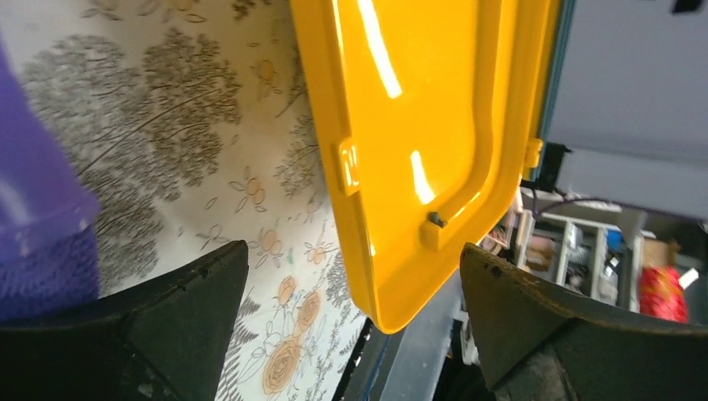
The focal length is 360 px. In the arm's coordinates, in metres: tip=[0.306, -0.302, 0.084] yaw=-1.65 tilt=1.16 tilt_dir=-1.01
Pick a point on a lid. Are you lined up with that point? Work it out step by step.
Lid: pixel (426, 74)
Where the gripper would land, going straight down: (350, 249)
Error right in the picture ≈ 0.066 m
Error up in the picture ≈ 0.071 m
Picture right, in the arm's axes = (cos(yaw), sin(yaw)) = (cos(-1.65), sin(-1.65)) = (-0.079, -0.997)
Picture up, in the arm's axes = (-sin(yaw), cos(yaw)) = (0.997, -0.079)
Move = error right · picture right + error up · picture up = 0.066 · (-0.079, -0.997) + 0.071 · (0.997, -0.079) = (0.066, -0.071) m
Target = tip + move = (0.306, -0.302) + (0.066, -0.071) = (0.372, -0.373) m
Length of the move = √(0.066² + (-0.071)²) = 0.097 m
Lined up (within 0.02 m)? 0.097 ≥ 0.02, so no
